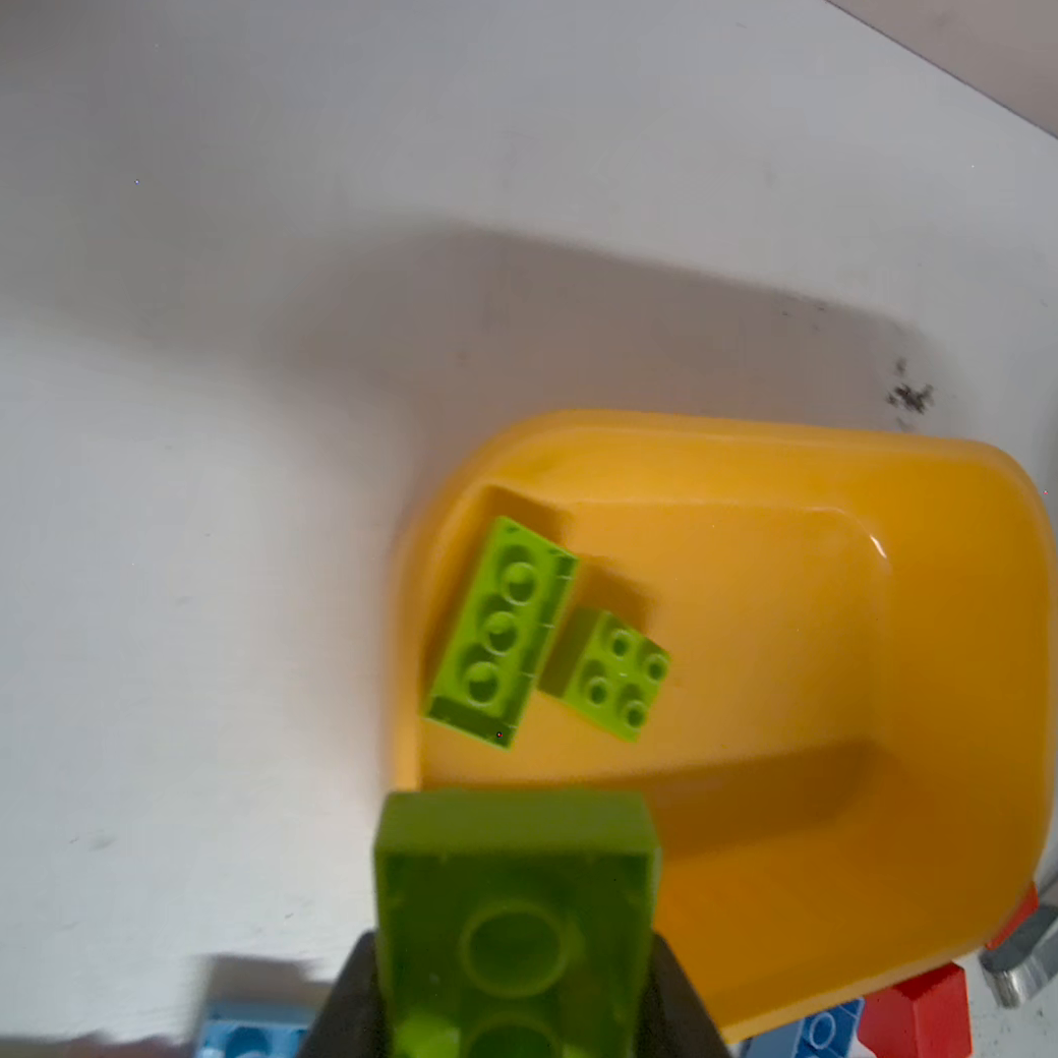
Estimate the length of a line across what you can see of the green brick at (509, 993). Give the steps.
Actual span ≈ 2.9 cm
Edge pixels: (379, 993), (643, 993)
Span in the image = 643 - 379 = 264 px
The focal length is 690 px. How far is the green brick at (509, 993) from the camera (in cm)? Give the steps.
Distance from the camera = focal length * actual span / span in the image = 690 * 2.9 / 264 = 7.6 cm
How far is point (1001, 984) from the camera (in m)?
0.336
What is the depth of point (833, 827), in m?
0.290
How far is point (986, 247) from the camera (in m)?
0.324
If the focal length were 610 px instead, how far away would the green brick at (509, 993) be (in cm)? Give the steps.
Distance from the camera = focal length * actual span / span in the image = 610 * 2.9 / 264 = 6.7 cm
